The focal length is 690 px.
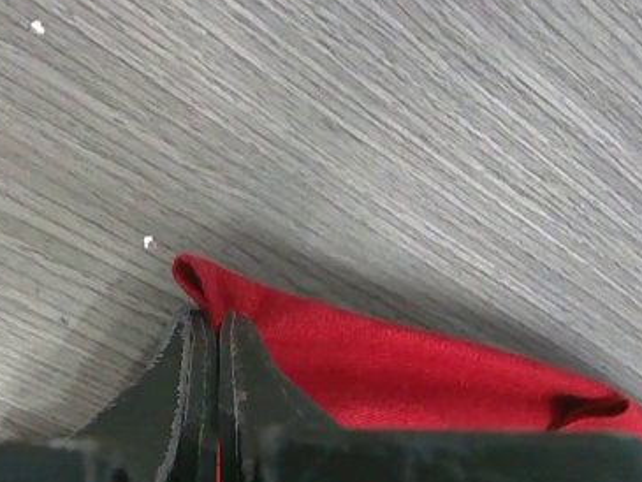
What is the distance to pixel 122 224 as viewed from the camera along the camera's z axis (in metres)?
0.164

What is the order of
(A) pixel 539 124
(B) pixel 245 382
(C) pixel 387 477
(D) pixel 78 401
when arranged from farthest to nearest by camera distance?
1. (A) pixel 539 124
2. (D) pixel 78 401
3. (B) pixel 245 382
4. (C) pixel 387 477

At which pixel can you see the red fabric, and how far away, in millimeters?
(458,382), 199 millimeters

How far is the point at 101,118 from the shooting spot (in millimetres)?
155

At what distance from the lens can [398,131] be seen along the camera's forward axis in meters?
0.182

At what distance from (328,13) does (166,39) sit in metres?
0.040

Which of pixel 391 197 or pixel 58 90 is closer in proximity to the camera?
pixel 58 90

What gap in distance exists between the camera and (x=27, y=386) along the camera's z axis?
16.6 centimetres

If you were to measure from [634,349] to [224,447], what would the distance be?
7.28 inches

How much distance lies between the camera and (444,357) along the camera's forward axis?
19.4cm

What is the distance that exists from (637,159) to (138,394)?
0.169 metres

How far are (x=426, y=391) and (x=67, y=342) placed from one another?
0.323 ft

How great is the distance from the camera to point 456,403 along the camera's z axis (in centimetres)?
20.1

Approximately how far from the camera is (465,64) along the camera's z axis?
0.600 ft

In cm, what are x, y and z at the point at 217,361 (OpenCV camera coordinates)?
(-1.7, 1.9, 11.0)

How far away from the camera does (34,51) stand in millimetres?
147

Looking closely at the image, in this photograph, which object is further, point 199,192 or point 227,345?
point 199,192

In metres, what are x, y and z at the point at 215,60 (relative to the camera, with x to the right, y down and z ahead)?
(-0.025, -0.042, 0.161)
